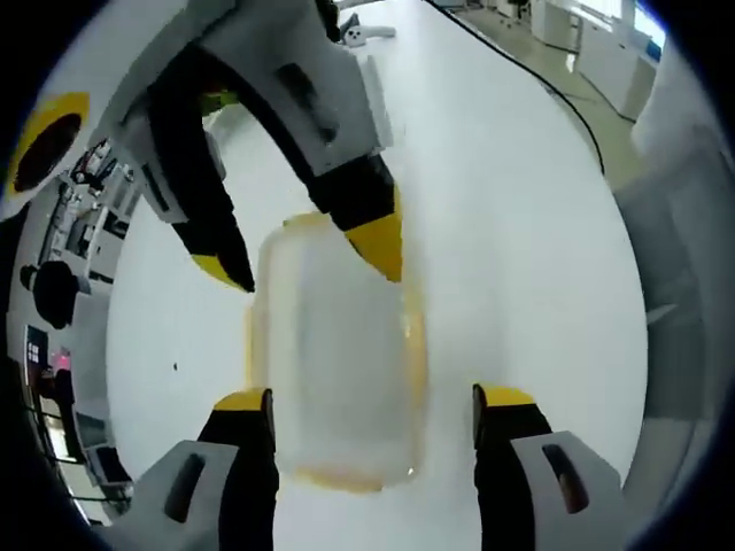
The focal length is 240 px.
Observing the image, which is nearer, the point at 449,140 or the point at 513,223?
the point at 513,223

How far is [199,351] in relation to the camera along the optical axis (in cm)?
24.2

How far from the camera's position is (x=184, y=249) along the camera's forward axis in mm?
312

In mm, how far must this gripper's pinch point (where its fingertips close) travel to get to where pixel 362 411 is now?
82

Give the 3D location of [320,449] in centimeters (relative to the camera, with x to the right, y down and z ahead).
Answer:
(-4.7, 15.6, 17.5)

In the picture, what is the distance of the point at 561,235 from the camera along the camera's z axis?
17.3 centimetres

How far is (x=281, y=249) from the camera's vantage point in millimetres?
246

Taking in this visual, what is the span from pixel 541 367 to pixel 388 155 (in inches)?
10.10

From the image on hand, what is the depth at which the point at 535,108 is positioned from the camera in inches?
8.63

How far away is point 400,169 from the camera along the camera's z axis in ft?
0.777

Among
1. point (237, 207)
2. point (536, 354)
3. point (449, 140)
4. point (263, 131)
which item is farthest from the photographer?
point (263, 131)

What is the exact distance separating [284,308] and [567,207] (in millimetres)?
301

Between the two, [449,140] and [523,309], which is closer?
[523,309]

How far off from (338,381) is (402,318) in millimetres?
76

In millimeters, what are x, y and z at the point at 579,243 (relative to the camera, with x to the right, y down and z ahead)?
(193, -30, 166)

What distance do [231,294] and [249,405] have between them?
213 mm

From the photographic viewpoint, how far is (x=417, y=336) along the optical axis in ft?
0.609

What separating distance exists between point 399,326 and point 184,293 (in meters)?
0.314

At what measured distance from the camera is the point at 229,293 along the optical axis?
25.1 centimetres

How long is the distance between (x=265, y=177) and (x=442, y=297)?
0.277 meters

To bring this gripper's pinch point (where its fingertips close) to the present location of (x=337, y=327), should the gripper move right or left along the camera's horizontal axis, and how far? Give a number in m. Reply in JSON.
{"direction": "left", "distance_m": 0.029}

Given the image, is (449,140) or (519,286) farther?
(449,140)

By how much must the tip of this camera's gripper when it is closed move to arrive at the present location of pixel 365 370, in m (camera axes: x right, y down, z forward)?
(-0.004, 0.026, 0.064)

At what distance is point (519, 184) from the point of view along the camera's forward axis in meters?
0.198

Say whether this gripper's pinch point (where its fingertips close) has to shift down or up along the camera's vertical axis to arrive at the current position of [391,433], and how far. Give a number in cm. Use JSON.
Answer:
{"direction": "down", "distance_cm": 7.6}

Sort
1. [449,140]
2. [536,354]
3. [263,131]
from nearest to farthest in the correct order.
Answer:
[536,354] → [449,140] → [263,131]

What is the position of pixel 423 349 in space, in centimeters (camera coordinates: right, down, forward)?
(3.9, 5.7, 18.1)
